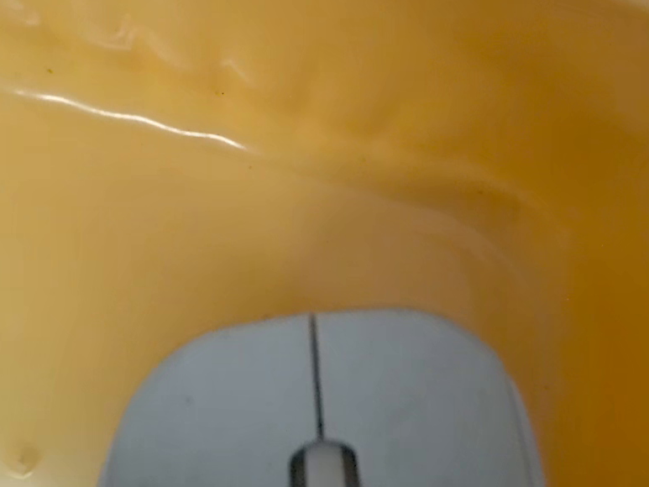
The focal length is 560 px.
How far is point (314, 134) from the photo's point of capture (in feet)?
0.370

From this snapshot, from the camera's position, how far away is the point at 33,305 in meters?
0.110

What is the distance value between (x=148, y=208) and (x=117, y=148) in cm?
1.2

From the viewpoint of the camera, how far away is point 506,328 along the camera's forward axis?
0.120 meters

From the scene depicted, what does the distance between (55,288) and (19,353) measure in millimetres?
13

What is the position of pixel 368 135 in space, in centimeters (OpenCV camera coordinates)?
(0.9, -2.0, 11.0)

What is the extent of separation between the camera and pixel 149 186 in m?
0.113

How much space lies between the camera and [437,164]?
113mm

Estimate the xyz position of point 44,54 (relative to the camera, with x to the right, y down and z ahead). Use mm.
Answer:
(-52, -33, 108)

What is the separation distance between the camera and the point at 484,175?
0.113 m

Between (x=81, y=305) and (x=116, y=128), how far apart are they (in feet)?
0.108

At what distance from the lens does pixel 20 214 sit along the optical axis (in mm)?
110

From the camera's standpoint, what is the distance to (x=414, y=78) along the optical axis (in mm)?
89

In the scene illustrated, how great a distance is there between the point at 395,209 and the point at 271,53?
41 mm

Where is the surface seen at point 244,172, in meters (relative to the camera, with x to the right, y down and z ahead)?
(-0.016, -0.014, 0.115)

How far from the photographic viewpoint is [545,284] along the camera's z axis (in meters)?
0.120
